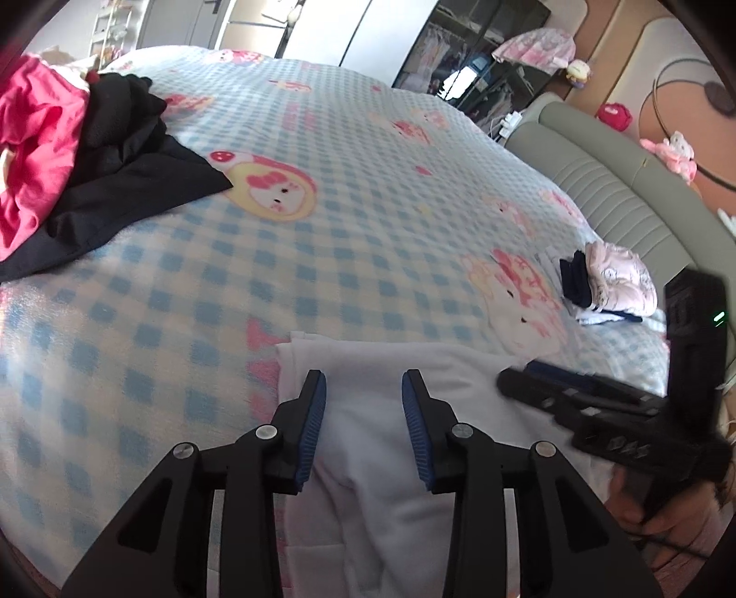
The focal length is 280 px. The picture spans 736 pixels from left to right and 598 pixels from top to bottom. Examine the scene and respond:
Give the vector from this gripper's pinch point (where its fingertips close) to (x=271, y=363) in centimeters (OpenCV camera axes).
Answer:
(-4.6, -0.4, 1.0)

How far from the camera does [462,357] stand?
16.0cm

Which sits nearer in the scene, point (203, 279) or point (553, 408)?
point (553, 408)

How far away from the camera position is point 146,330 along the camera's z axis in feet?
0.367

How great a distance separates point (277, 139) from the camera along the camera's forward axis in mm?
348

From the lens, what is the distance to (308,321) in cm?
17.0

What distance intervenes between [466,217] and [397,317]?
0.288 metres

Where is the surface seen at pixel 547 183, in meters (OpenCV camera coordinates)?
(0.617, -0.401, 0.725)

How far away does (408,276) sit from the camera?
0.236 metres

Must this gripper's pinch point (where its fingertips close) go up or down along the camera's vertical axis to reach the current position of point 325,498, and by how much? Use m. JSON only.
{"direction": "down", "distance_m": 0.044}

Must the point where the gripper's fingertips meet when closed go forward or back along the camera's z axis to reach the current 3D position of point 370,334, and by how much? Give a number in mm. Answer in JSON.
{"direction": "forward", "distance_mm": 53}

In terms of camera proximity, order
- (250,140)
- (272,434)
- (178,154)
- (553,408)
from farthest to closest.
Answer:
(250,140)
(178,154)
(553,408)
(272,434)

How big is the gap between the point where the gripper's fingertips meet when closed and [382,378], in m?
0.012

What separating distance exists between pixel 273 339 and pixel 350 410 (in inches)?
2.29

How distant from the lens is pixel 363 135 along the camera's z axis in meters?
0.497

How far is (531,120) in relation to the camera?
1.084 metres

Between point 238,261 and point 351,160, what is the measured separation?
0.284 metres

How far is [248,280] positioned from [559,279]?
0.482 metres

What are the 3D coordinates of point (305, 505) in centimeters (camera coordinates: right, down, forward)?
(-2.2, 8.1, 9.2)

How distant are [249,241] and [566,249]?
26.03 inches

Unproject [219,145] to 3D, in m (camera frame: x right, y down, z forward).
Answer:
(-0.173, -0.196, 0.275)

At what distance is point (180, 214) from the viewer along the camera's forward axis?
17.9 centimetres

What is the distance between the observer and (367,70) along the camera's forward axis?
143.0 centimetres

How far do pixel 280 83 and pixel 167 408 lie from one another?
32.52 inches

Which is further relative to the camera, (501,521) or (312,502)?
(312,502)

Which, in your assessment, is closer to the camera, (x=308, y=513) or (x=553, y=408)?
(x=308, y=513)

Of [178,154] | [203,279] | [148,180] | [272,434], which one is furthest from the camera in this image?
[178,154]
